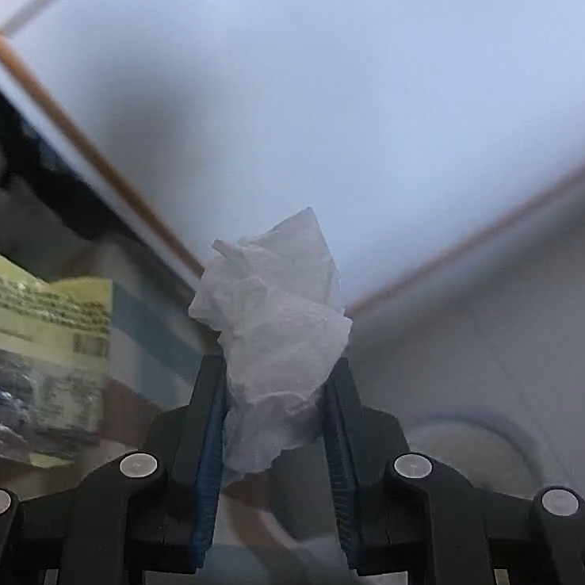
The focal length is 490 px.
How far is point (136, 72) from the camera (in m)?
0.42
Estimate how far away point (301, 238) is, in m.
0.15
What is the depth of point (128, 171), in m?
0.48
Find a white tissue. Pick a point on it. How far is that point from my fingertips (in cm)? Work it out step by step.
Where the fingertips would meet: pixel (282, 378), depth: about 12.9 cm
White tissue: pixel (266, 290), depth: about 12.8 cm
Ahead = object depth - fingertip depth = 12.8 - 12.9 = -0.1 cm
Right of the fingertips: about -0.4 cm
Down from the fingertips: about -2.4 cm
Total distance = sqrt(ahead^2 + right^2 + down^2) = sqrt((-0.1)^2 + (-0.4)^2 + (-2.4)^2) = 2.4 cm
